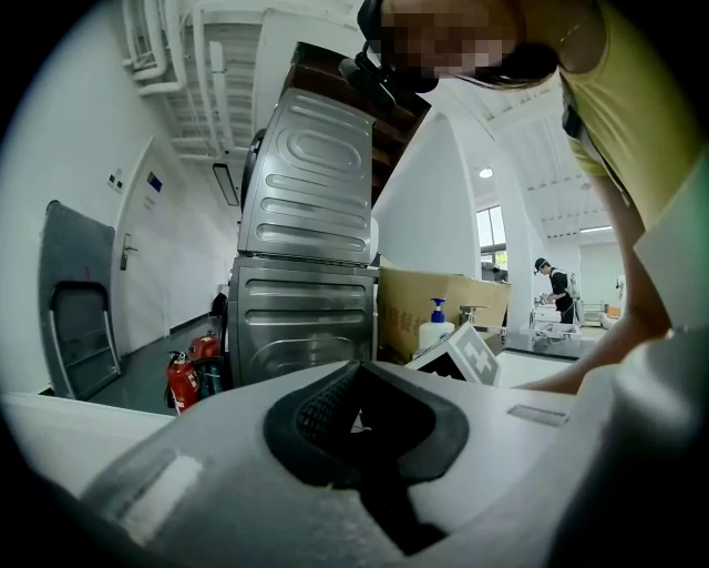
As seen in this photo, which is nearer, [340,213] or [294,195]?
[294,195]

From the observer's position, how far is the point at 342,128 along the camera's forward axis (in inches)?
23.63

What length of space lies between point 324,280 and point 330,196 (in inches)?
12.28

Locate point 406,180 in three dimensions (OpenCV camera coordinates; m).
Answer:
(0.519, -1.069, 1.568)

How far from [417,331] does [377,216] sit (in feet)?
5.470

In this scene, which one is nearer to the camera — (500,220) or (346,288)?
(346,288)

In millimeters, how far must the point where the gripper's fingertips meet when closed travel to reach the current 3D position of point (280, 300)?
463

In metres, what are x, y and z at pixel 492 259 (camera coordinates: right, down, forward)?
(4.790, -0.795, 4.928)

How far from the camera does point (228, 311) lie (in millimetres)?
427

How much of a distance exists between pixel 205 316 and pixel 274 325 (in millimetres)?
3730

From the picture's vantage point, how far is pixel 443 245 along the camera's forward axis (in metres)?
1.195

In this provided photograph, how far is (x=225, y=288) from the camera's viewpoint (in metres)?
3.671

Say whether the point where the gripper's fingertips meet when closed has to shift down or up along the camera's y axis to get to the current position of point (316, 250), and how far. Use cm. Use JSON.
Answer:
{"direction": "up", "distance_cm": 16.1}

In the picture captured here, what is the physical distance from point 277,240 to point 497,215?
6.992 meters

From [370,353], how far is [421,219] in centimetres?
125.1

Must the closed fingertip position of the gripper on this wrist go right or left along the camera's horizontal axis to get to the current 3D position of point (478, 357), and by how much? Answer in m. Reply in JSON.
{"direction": "right", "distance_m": 0.097}

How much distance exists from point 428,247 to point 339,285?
1027 mm

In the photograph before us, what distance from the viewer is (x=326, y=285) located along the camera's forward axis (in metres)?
0.572

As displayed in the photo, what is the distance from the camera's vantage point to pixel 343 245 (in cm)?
60.5

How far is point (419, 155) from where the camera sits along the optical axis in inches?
54.81

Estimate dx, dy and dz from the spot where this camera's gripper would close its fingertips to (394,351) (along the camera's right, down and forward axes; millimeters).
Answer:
(185, 299, 688)

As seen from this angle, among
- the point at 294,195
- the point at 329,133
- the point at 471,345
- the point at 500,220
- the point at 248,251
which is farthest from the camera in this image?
the point at 500,220

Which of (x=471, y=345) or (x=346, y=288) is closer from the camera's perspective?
(x=471, y=345)

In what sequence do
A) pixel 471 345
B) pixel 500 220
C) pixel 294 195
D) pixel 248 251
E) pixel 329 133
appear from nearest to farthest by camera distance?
pixel 471 345, pixel 248 251, pixel 294 195, pixel 329 133, pixel 500 220

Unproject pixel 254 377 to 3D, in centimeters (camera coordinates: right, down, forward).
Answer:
(-33.1, 31.2, 44.7)

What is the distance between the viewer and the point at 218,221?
9.255 feet

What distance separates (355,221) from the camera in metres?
0.627
